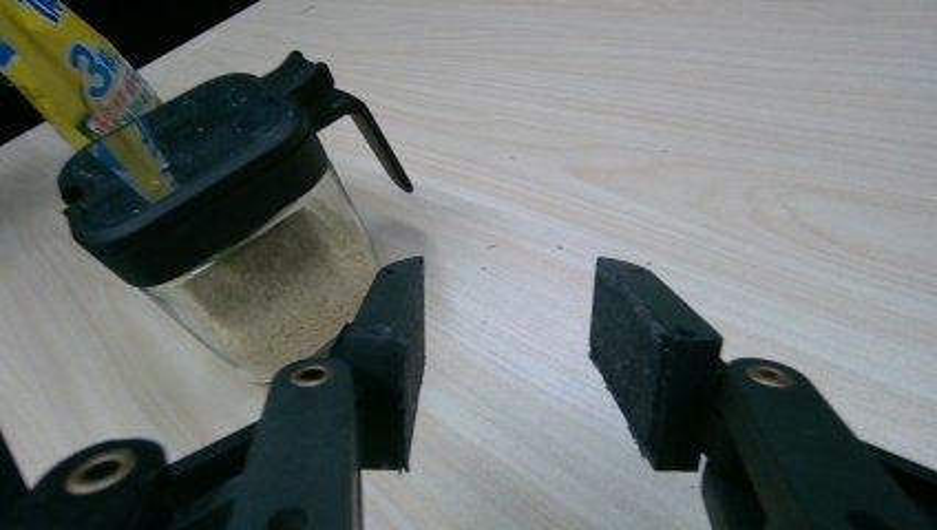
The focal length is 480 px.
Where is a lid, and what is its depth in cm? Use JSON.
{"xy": [235, 153], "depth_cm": 14.0}
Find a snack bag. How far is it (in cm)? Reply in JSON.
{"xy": [62, 65], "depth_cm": 20.3}
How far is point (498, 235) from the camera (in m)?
0.22
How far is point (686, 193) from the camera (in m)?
0.21
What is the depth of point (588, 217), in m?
0.21
